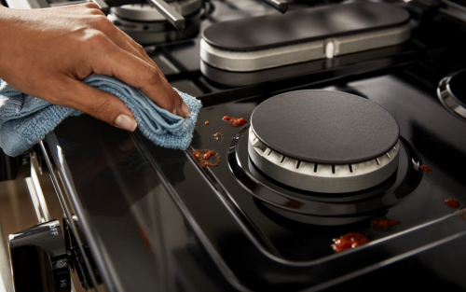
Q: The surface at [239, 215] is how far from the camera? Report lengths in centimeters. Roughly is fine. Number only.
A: 46
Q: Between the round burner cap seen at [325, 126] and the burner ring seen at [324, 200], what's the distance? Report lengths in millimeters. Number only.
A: 54
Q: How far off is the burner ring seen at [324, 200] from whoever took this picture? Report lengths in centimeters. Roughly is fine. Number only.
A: 46
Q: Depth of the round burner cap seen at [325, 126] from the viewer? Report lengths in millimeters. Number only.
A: 488
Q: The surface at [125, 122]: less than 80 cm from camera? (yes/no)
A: yes
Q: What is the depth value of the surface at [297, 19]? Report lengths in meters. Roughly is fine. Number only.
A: 0.64
